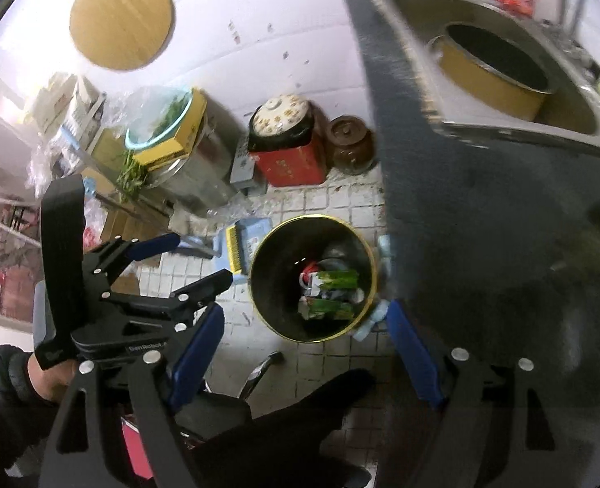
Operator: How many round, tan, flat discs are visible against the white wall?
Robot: There is one round, tan, flat disc against the wall.
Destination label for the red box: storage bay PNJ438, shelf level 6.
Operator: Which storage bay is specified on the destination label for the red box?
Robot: The label specifies storage bay PNJ438.
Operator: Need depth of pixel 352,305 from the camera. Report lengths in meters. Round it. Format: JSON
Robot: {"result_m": 0.62}
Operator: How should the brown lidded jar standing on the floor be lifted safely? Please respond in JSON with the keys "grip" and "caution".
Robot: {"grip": "Hold the body of the jar firmly from both sides and keep it upright.", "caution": "Do not lift it by the lid, which may come off."}
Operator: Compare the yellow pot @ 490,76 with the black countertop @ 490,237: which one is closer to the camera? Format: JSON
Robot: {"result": "black countertop"}
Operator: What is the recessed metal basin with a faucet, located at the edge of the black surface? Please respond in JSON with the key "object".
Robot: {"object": "sink"}
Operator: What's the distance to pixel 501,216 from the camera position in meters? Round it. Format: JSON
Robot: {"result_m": 0.15}
